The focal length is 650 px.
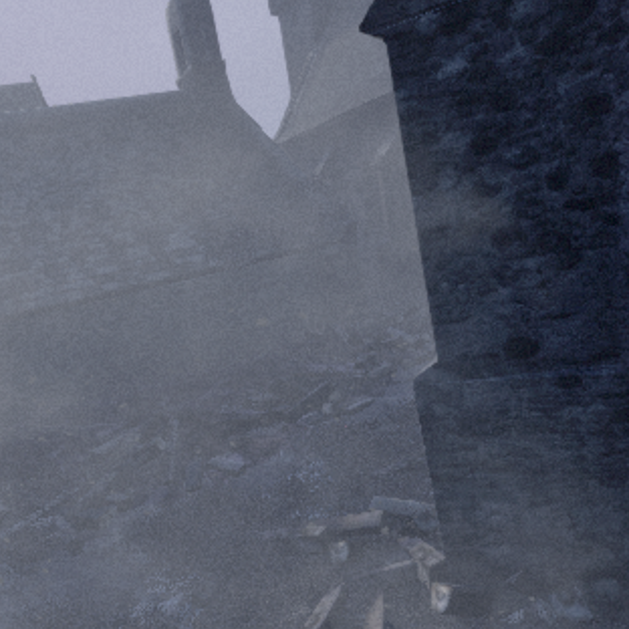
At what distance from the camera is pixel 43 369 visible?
1595 cm

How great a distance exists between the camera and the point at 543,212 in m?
4.46

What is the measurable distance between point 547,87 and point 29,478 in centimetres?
984

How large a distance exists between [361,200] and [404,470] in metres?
19.4

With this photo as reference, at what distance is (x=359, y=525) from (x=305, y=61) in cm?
2950

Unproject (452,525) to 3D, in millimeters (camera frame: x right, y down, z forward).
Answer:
(1058, 1672, 5107)

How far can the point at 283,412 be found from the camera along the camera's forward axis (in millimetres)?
11657

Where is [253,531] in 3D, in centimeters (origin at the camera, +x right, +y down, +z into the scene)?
(-74, 253, 728)

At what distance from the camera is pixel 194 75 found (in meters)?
23.5

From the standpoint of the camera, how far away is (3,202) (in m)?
18.1

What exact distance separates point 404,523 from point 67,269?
1321 cm

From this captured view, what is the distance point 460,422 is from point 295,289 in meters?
14.8

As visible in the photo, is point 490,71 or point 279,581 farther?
point 279,581

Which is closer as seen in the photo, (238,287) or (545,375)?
(545,375)

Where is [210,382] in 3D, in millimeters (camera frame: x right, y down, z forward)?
(-2392, 1555, 14263)

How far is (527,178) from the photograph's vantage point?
4442 millimetres

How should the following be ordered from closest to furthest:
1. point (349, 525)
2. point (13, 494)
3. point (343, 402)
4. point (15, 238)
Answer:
point (349, 525) < point (13, 494) < point (343, 402) < point (15, 238)

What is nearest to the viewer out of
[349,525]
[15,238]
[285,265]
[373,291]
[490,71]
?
[490,71]

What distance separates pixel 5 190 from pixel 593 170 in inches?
712

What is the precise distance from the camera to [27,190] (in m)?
18.7

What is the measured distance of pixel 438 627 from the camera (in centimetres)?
526

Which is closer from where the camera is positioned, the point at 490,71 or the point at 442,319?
the point at 490,71

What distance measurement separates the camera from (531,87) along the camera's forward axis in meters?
4.34
